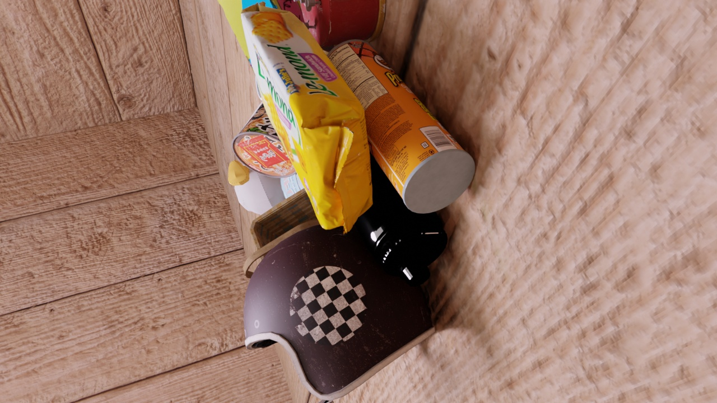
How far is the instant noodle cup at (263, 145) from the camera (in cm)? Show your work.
Edges: (259, 105), (293, 174)
Real size across the line of sight ≈ 13.9 cm
Size in the image = √((293 - 259)² + (174 - 105)²) = 77 px
Focal length ≈ 510 px
Distance = focal length · real size / size in the image = 510 · 13.9 / 77 = 92.1 cm
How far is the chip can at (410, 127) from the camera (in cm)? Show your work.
Edges: (328, 53), (458, 197)
Real size across the line of sight ≈ 20.4 cm
Size in the image = √((458 - 328)² + (197 - 53)²) = 194 px
Distance = focal length · real size / size in the image = 510 · 20.4 / 194 = 53.6 cm
